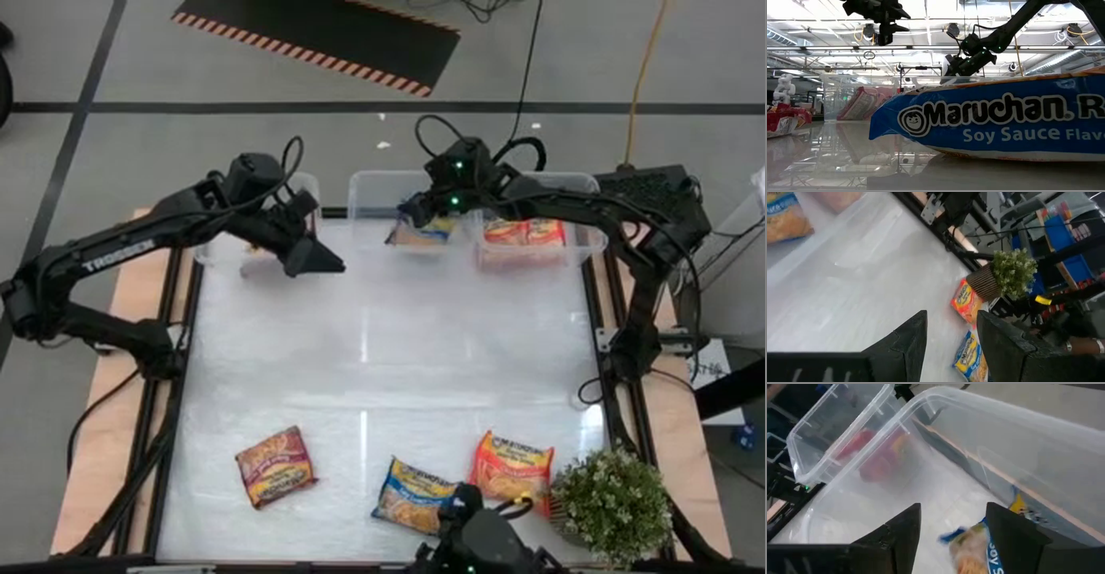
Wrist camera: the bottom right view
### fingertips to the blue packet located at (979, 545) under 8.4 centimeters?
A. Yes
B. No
B.

